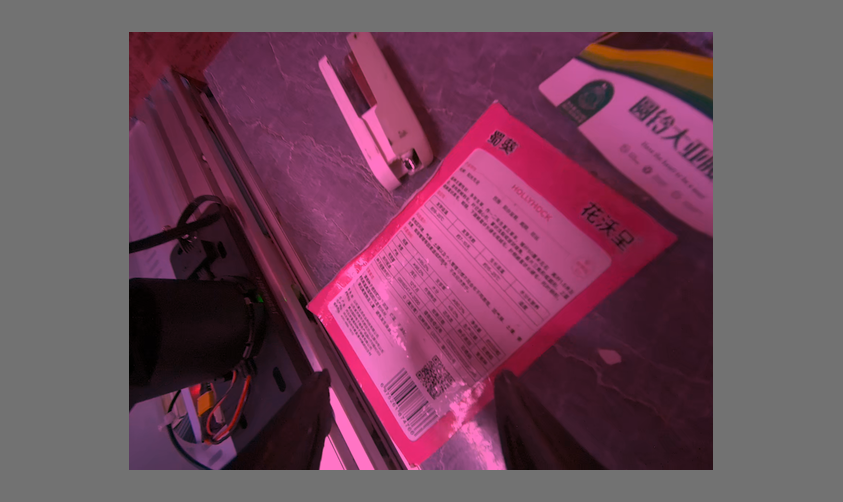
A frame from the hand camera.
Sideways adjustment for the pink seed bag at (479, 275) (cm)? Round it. 4 centimeters right, more or less.
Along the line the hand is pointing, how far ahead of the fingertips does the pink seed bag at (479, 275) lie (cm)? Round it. Something like 6 centimeters.
